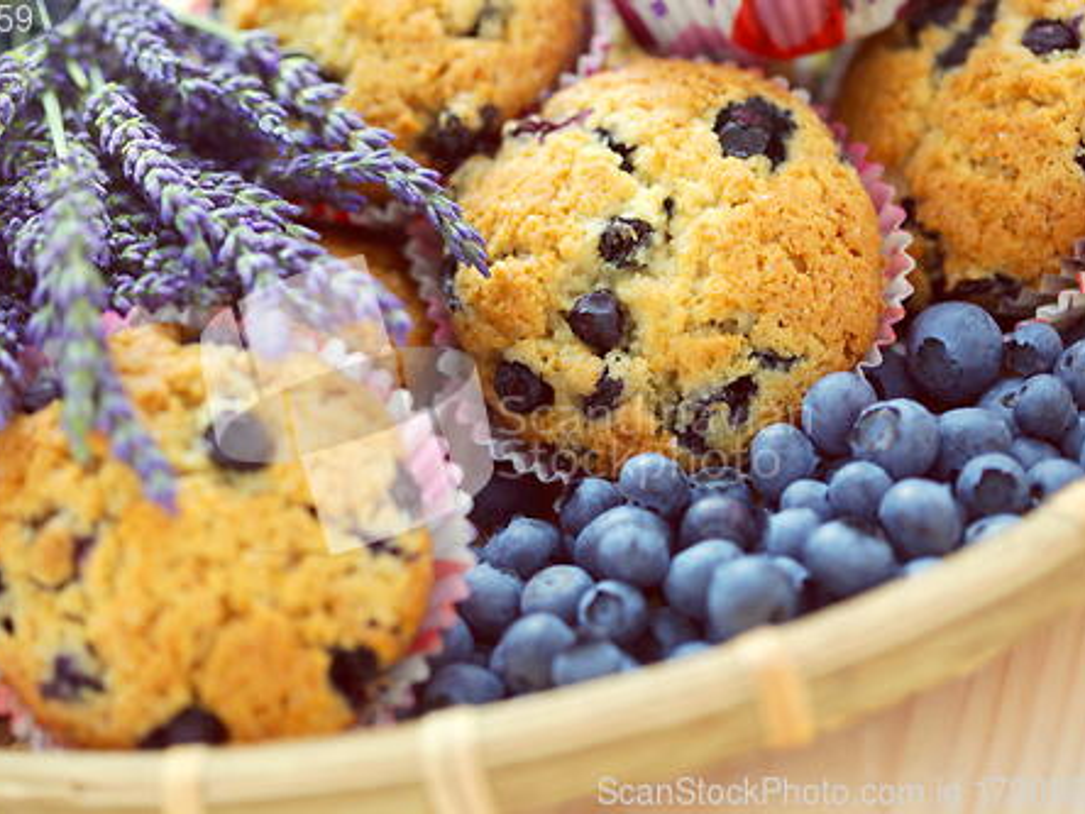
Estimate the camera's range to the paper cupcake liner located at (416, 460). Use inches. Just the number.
7.4
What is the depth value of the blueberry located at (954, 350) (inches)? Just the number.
8.5
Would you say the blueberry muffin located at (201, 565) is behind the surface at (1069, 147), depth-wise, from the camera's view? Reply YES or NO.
NO
